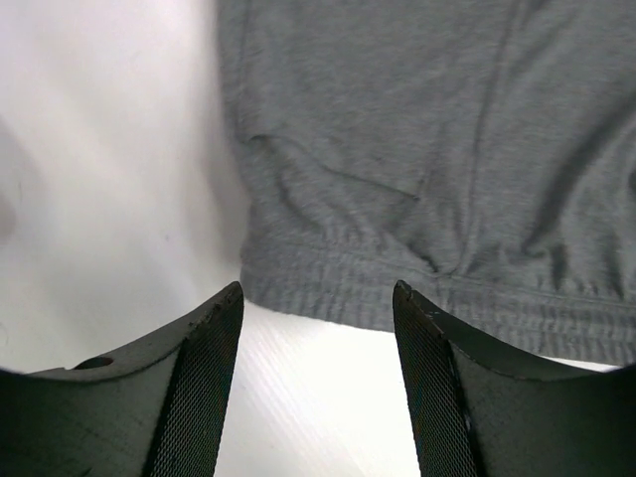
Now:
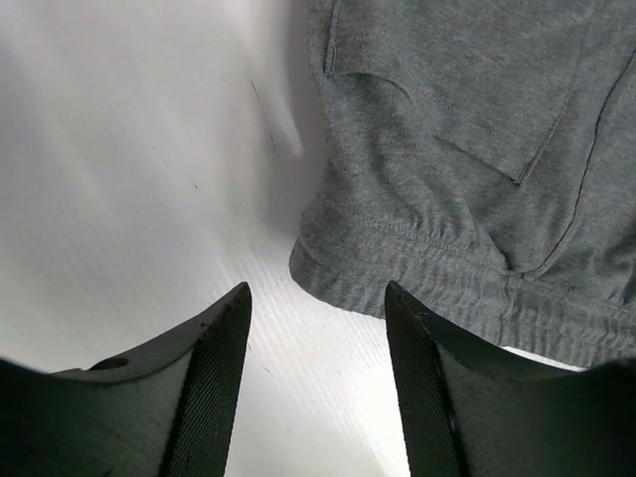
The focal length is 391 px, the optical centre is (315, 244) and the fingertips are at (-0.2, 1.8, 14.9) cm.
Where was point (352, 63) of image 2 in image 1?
[252, 130]
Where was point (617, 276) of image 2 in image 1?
[531, 263]
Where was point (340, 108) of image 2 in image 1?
[251, 161]
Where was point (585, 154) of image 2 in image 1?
[468, 167]
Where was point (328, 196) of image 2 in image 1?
[251, 223]
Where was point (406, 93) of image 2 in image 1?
[297, 143]
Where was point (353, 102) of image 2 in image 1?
[262, 156]
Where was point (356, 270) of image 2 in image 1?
[281, 277]
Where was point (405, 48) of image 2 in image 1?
[298, 114]
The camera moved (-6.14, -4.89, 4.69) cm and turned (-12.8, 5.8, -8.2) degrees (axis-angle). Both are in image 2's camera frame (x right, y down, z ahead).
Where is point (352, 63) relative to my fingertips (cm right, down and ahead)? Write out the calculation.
Same point in image 1: (252, 130)
Lens distortion: small
Corrected for the turn = (252, 130) rotated by (12.8, -5.8, 8.2) degrees = (228, 11)
Parallax in x = 228 - 352 = -124 px
Pixels from centre = 228 - 315 = -87 px
Depth = (focal length · move right - pixels from centre · move ahead) / parallax = (391 · (-6.14) - (-87) · 4.69) / (-124) = (-2400.74 - (-408.03)) / (-124) = -1992.71 / (-124) = 16.1 cm
Right of the camera = (x - centre x) · depth / focal length = (352 - 315) · 16.1 / 391 = 1.5 cm
Down from the camera = (y - centre y) · depth / focal length = (63 - 244) · 16.1 / 391 = -7.5 cm
Offset = (right, down, depth) - fingertips = (1.5, -7.5, 16.1) - (-0.2, 1.8, 14.9) = (1.7, -9.3, 1.2) cm
Is that point where the fingertips would close? no
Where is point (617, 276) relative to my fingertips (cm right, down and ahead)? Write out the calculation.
Same point in image 1: (531, 263)
Lens distortion: small
Corrected for the turn = (531, 263) rotated by (12.8, -5.8, 8.2) degrees = (484, 203)
Parallax in x = 484 - 617 = -133 px
Pixels from centre = 484 - 315 = 169 px
Depth = (focal length · move right - pixels from centre · move ahead) / parallax = (391 · (-6.14) - 169 · 4.69) / (-133) = (-2400.74 - 792.61) / (-133) = -3193.35 / (-133) = 24.0 cm
Right of the camera ≈ 19.1 cm
Down from the camera ≈ 2.0 cm
Offset = (right, down, depth) - fingertips = (19.1, 2.0, 24.0) - (-0.2, 1.8, 14.9) = (19.3, 0.2, 9.1) cm
Is that point where the fingertips would close? no
